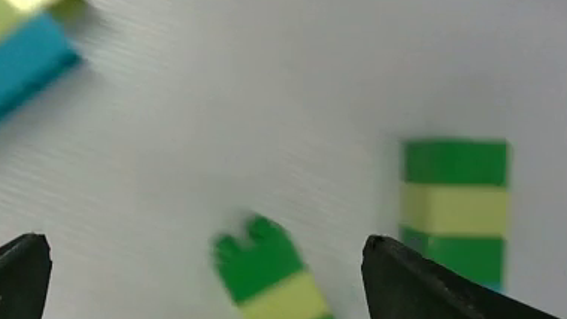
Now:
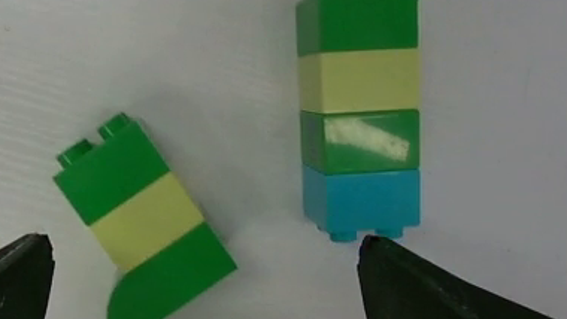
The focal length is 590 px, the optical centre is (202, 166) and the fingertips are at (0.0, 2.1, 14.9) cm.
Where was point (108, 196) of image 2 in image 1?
[254, 283]
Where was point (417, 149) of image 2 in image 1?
[503, 270]
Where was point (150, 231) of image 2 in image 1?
[285, 315]
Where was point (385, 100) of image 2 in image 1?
[480, 228]
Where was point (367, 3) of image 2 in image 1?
[470, 152]
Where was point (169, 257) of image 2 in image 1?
out of view
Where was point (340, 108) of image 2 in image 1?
[444, 230]
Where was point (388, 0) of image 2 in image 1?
[484, 150]
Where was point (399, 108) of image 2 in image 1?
[489, 234]
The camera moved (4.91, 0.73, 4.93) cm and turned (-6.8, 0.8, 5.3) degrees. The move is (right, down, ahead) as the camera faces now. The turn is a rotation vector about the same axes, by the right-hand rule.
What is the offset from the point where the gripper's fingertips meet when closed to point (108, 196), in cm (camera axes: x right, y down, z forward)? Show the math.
Match in image 1: (254, 283)
Lens distortion: small
Without the rotation = (254, 283) rotated by (6.8, -0.8, -5.3) degrees = (252, 207)
Disparity in x = 252 - 108 = 144 px
Pixels from centre = 252 - 202 = 50 px
Depth = (focal length * move right - pixels from centre * move ahead) / disparity = (590 * 4.91 - 50 * 4.93) / 144 = (2896.9 - 246.5) / 144 = 2650.4 / 144 = 18.4 cm
Right of the camera = (x - centre x) * depth / focal length = (108 - 202) * 18.4 / 590 = -2.9 cm
Down from the camera = (y - centre y) * depth / focal length = (196 - 166) * 18.4 / 590 = 0.9 cm
Offset = (right, down, depth) - fingertips = (-2.9, 0.9, 18.4) - (0.0, 2.1, 14.9) = (-2.9, -1.2, 3.5) cm
Between the fingers? no
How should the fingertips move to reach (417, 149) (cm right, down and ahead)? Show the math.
Match in image 1: (503, 270)
Lens distortion: small
Without the rotation = (503, 270) rotated by (6.8, -0.8, -5.3) degrees = (494, 171)
Disparity in x = 494 - 417 = 77 px
Pixels from centre = 494 - 202 = 292 px
Depth = (focal length * move right - pixels from centre * move ahead) / disparity = (590 * 4.91 - 292 * 4.93) / 77 = (2896.9 - 1439.56) / 77 = 1457.34 / 77 = 18.9 cm
Right of the camera = (x - centre x) * depth / focal length = (417 - 202) * 18.9 / 590 = 6.9 cm
Down from the camera = (y - centre y) * depth / focal length = (149 - 166) * 18.9 / 590 = -0.5 cm
Offset = (right, down, depth) - fingertips = (6.9, -0.5, 18.9) - (0.0, 2.1, 14.9) = (6.9, -2.6, 4.0) cm
Between the fingers? no
